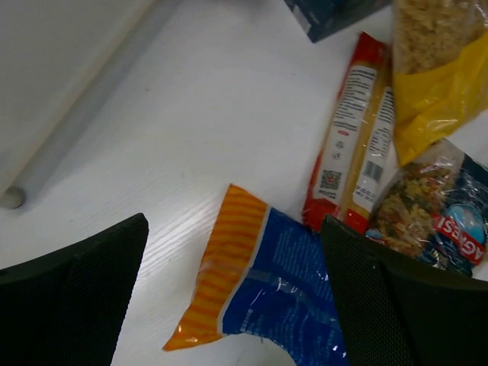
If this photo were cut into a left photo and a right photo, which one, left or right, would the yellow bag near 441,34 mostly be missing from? Left
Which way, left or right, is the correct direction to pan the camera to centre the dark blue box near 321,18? Right
